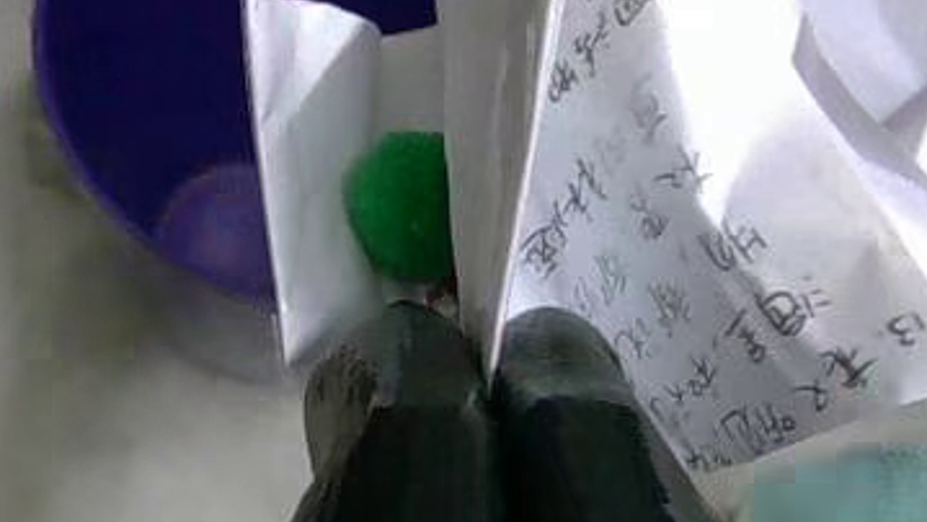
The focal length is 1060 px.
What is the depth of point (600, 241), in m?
0.11
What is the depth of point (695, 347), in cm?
11.5
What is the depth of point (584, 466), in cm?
6.8
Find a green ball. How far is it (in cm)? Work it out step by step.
Position in the image: (396, 187)
Edge pixels: (393, 132), (402, 279)
Apparent size = sqrt((402 - 393)^2 + (279 - 132)^2) = 147 px
Physical size ≈ 1.7 cm
Depth = focal length * physical size / apparent size = 1060 * 1.7 / 147 = 12.3 cm
